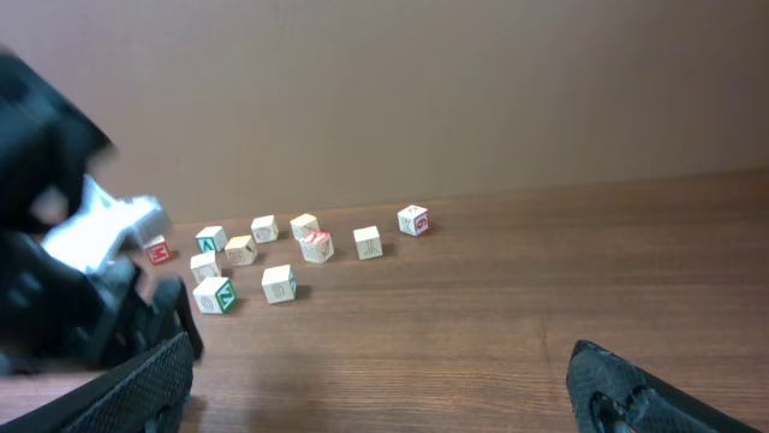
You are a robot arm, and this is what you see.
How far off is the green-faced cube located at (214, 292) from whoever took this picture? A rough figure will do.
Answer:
Close to 17 inches.
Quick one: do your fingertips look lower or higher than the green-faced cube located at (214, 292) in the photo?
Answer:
The fingertips are lower in the photo.
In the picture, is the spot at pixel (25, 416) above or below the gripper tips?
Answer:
In the picture, the spot at pixel (25, 416) is below the gripper tips.
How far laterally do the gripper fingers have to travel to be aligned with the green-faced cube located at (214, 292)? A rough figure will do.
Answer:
Something like 7 inches left.
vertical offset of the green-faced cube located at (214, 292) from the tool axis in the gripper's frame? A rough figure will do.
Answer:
The gripper should go 7 inches down.
